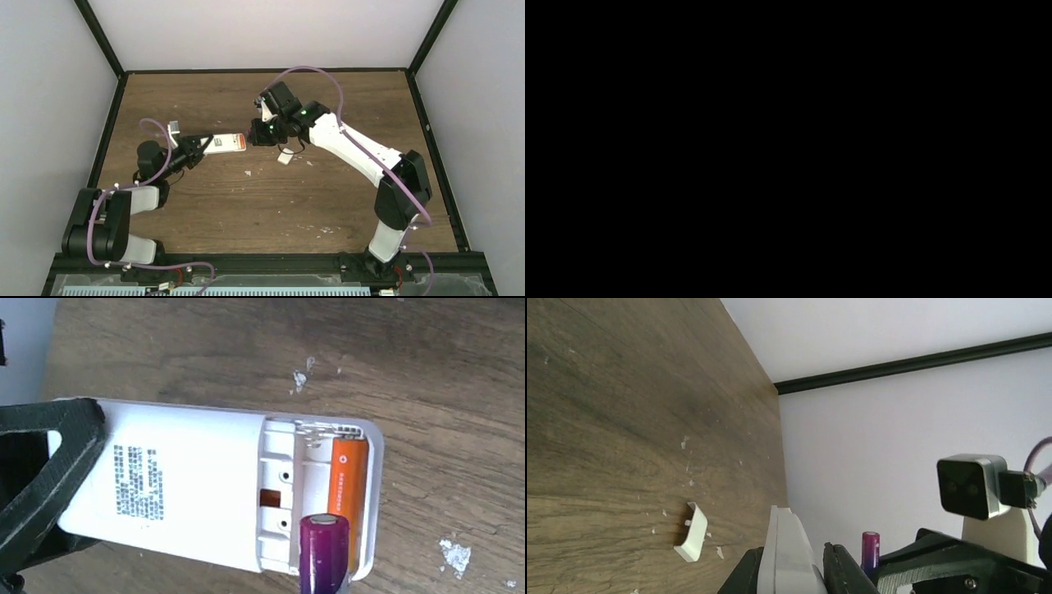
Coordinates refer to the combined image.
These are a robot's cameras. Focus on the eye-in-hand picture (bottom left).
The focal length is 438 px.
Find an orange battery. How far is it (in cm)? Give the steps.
Position in the image: (346, 496)
Endpoints: (328, 502), (362, 506)
Apparent size = sqrt((362 - 328)^2 + (506 - 502)^2) = 34 px
Physical size ≈ 1.1 cm
Depth = focal length * physical size / apparent size = 438 * 1.1 / 34 = 14.2 cm
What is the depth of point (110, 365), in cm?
42.8
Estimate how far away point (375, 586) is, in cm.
28.3
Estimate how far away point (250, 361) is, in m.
0.337
